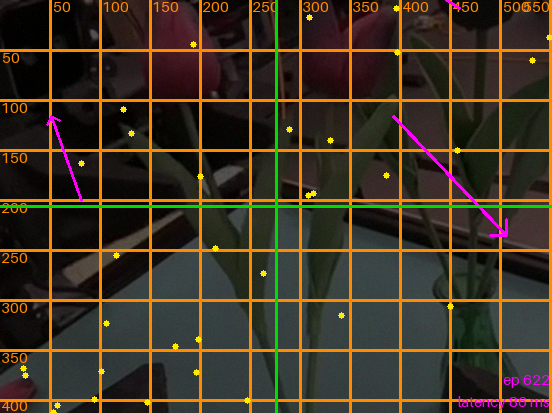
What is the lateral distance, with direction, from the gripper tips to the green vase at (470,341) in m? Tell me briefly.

Estimate: 0.116 m right.

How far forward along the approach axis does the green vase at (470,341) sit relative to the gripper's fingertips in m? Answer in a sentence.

I'd say 0.217 m.

